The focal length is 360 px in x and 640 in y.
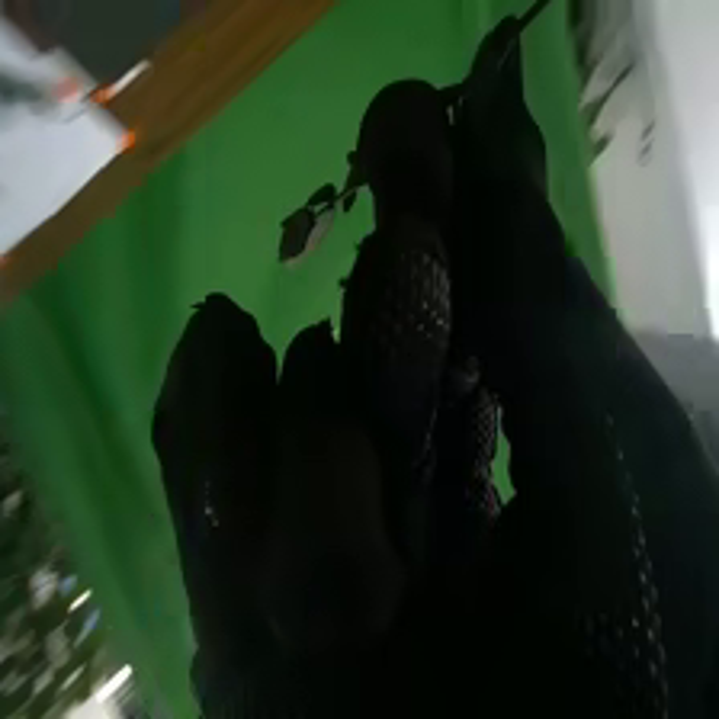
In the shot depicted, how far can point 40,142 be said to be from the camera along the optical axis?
10.42 inches

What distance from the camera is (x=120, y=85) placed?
0.277m

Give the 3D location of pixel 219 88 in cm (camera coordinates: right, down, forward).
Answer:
(-14.8, -15.7, 37.3)

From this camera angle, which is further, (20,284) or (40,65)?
(20,284)

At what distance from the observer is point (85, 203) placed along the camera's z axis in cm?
35.0

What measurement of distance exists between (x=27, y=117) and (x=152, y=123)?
10.2 centimetres

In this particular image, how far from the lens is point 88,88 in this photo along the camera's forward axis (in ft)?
0.852

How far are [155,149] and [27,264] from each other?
0.137m

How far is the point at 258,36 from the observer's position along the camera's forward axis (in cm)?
35.7

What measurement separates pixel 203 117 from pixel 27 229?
0.166 meters

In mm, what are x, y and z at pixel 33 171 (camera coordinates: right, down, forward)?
(-255, -81, 278)

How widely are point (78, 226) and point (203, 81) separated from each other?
0.159 metres

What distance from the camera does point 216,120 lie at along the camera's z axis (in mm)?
444

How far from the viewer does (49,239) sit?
0.351 metres

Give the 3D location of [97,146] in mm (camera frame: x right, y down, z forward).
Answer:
(-227, -102, 308)

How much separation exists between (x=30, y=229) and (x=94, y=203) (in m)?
0.052

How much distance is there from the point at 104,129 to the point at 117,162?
0.144ft

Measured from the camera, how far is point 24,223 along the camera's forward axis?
12.28 inches

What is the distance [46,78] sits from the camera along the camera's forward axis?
23.3 cm
